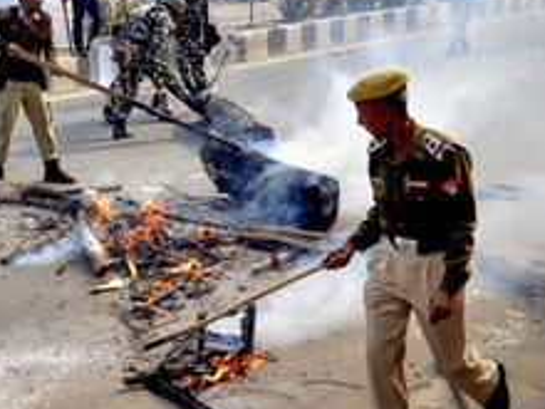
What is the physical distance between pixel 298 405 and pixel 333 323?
0.97 metres

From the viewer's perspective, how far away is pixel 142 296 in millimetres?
5353

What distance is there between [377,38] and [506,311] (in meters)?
16.5

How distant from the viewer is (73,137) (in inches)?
396

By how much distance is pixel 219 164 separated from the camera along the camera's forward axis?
7.29 meters

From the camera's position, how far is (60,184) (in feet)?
25.0

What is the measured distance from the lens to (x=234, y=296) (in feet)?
17.9

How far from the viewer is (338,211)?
6818 mm

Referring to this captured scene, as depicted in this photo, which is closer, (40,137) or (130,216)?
(130,216)

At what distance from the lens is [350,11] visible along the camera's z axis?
80.4 ft

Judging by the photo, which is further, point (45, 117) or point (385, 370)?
point (45, 117)

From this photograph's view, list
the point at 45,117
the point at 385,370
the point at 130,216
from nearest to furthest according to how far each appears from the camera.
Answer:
the point at 385,370 < the point at 130,216 < the point at 45,117

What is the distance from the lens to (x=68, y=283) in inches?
220

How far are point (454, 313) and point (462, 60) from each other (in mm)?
13781

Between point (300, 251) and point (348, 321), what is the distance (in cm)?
91

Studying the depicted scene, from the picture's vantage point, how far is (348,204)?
7.59m

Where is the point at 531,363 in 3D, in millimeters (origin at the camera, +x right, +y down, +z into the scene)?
(1131, 704, 4919)

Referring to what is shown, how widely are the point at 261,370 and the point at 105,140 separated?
567 cm

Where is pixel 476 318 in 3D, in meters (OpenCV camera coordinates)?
(0.99, 0.56, 5.42)

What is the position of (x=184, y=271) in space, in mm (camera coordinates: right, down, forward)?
(-488, 369, 5662)

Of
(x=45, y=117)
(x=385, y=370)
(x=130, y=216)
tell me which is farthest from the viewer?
(x=45, y=117)

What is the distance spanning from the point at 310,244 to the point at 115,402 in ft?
7.15
